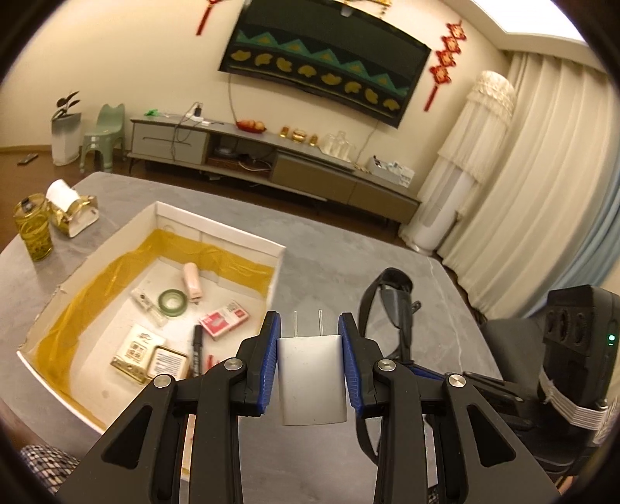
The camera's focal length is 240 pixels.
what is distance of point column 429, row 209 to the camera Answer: That's 69.1 in.
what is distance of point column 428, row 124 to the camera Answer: That's 65.4 in.
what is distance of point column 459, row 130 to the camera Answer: That's 55.3 in.
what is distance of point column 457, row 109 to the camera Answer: That's 61.1 in.
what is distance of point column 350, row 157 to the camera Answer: That's 69.5 in.
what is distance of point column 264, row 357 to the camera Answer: That's 3.4 in.
